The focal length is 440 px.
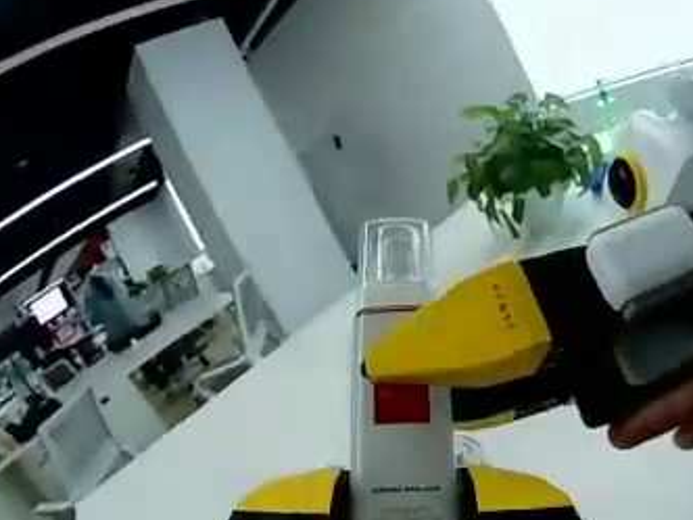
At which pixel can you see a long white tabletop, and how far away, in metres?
[234,456], 0.781 metres

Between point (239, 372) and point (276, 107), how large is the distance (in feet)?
9.219

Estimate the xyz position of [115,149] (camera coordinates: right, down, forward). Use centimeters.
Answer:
(-270.8, -127.7, 453.6)

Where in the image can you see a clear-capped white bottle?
[399, 414]

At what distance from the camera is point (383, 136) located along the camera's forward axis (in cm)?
325.5

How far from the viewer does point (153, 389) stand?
3.731 m

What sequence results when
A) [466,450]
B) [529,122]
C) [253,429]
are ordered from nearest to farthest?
1. [466,450]
2. [253,429]
3. [529,122]

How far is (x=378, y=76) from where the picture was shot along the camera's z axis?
9.835ft

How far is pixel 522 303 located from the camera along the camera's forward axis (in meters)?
0.096

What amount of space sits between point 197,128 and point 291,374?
2373mm

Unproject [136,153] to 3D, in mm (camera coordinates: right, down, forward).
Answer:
(-2723, -1360, 5126)

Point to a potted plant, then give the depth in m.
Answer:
(522, 155), 0.930 m

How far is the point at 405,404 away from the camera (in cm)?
10.6

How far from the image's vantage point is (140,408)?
216.8 cm

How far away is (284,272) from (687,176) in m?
3.061

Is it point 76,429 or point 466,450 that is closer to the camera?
point 466,450

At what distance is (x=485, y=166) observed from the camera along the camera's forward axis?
1006 millimetres

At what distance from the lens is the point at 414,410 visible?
0.105 m

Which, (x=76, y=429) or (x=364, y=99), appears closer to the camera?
(x=76, y=429)

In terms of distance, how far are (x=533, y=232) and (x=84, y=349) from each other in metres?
3.545
